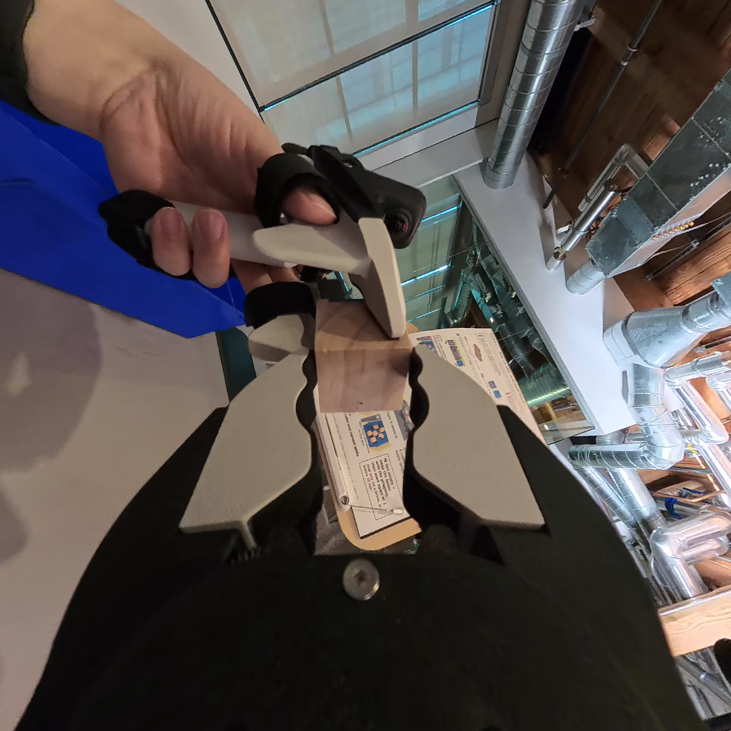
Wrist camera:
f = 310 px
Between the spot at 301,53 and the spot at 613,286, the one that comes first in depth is the spot at 301,53.
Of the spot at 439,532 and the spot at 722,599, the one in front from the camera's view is the spot at 439,532.
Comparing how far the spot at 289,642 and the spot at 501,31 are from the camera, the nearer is the spot at 289,642.
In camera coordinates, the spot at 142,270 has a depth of 0.28 metres.
